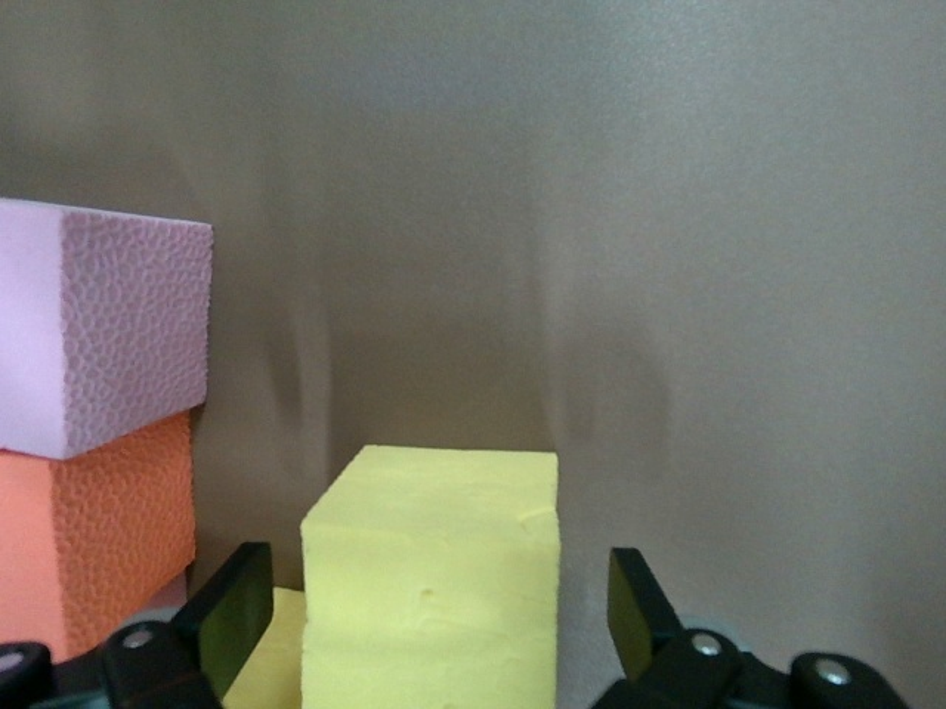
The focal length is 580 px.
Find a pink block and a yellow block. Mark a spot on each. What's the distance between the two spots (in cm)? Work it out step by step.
Pink block: pixel (104, 288), depth ~ 14.0 cm
Yellow block: pixel (432, 545), depth ~ 12.2 cm
Difference in the image plane ~ 10.1 cm
Depth difference = 14.0 - 12.2 = 1.8 cm
Distance = sqrt(difference in the image plane**2 + depth difference**2) = sqrt(10.1**2 + 1.8**2) = 10.3 cm
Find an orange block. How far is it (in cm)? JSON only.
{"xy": [96, 525], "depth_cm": 15.5}
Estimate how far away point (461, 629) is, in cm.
12.5
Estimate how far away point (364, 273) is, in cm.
17.8
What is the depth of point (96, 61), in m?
0.176
